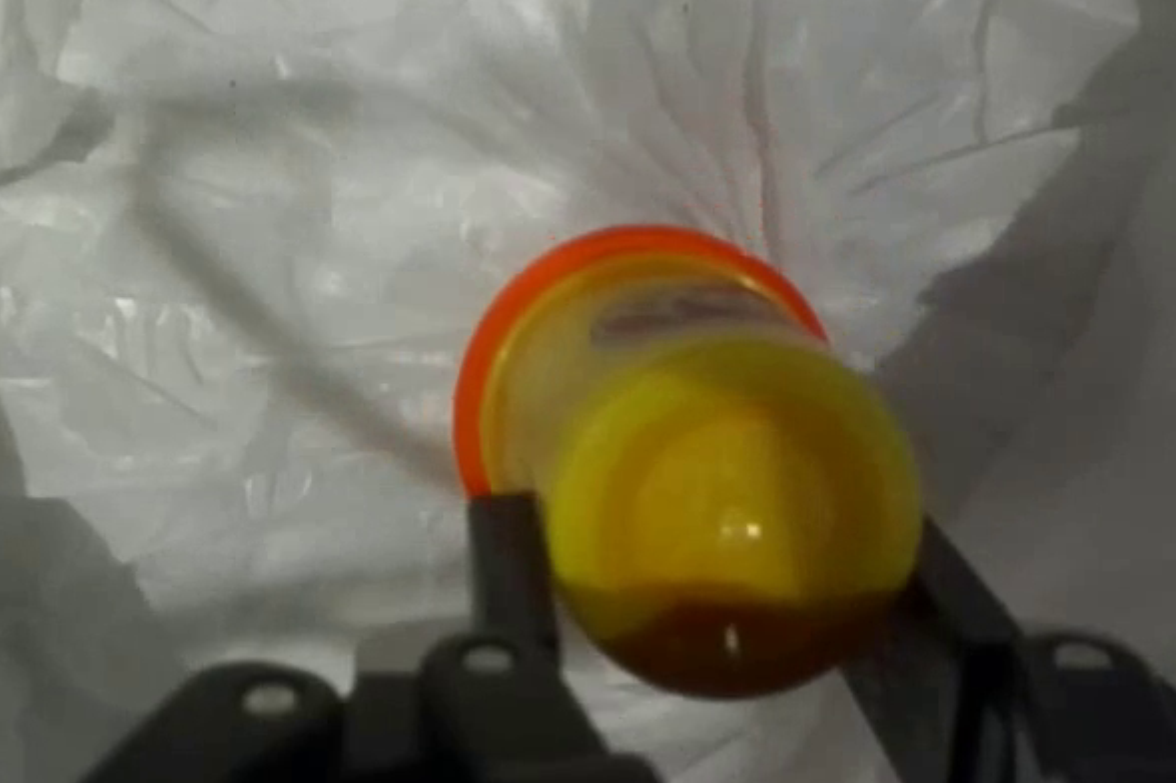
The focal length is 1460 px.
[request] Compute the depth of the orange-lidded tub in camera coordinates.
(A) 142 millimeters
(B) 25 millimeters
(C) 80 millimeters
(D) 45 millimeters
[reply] A
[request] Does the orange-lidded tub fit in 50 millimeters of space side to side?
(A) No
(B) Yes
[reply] B
